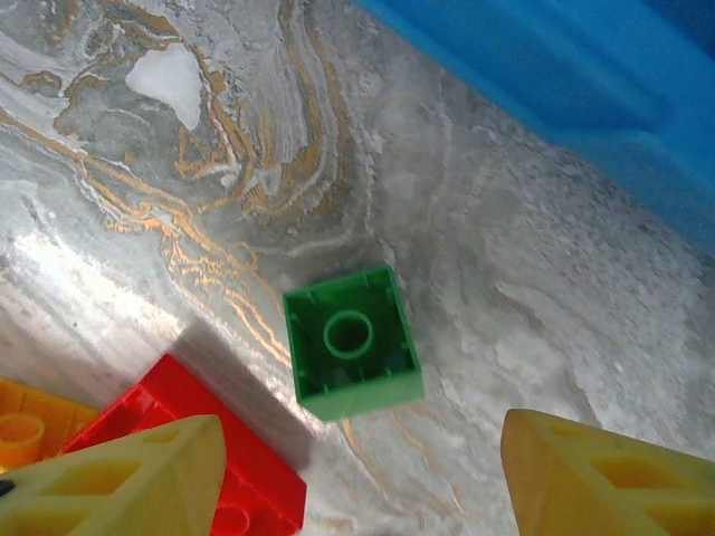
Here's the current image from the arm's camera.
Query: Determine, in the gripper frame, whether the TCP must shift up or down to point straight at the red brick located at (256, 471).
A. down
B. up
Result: A
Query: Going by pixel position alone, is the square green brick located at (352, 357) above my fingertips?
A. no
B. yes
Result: B
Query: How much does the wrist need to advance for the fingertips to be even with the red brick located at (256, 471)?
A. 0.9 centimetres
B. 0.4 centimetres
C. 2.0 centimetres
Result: C
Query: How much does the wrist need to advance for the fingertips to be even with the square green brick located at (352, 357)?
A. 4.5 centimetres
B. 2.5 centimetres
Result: B
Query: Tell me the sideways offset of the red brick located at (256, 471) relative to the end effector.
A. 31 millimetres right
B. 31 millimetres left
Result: B
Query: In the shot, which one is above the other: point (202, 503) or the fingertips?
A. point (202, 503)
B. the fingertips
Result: B
